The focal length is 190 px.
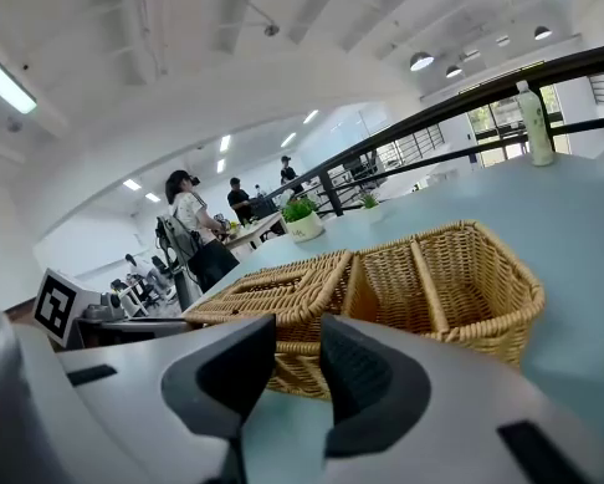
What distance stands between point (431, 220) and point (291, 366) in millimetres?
382

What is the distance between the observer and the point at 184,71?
1.92 meters

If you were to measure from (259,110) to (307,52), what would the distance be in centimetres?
189.5

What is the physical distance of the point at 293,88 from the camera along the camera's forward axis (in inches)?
109.67

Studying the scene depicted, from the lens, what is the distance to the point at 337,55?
10.010ft

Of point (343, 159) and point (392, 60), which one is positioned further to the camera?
point (392, 60)

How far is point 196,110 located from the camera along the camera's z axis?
7.096 ft

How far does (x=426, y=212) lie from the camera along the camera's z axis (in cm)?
40.2

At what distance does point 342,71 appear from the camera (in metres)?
3.19

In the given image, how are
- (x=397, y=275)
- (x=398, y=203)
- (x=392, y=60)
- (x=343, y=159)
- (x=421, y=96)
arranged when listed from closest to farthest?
(x=397, y=275), (x=398, y=203), (x=343, y=159), (x=392, y=60), (x=421, y=96)

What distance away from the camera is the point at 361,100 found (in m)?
3.54

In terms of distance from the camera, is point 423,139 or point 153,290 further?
point 423,139

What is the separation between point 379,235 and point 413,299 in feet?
0.77

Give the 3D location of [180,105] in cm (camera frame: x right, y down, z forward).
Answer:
(-177.2, -195.6, 204.2)

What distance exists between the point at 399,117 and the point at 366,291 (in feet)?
19.88

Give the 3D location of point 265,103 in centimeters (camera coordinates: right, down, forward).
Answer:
(-60.3, -225.7, 260.1)

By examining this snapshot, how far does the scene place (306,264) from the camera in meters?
0.24

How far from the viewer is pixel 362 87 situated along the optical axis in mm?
3482

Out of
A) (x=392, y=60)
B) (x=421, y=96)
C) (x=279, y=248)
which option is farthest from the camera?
(x=421, y=96)

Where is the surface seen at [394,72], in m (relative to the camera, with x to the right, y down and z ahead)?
(2.681, -4.739, 3.849)

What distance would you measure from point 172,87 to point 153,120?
58.3 centimetres

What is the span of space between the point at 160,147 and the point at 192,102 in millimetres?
819

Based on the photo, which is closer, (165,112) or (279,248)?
(279,248)
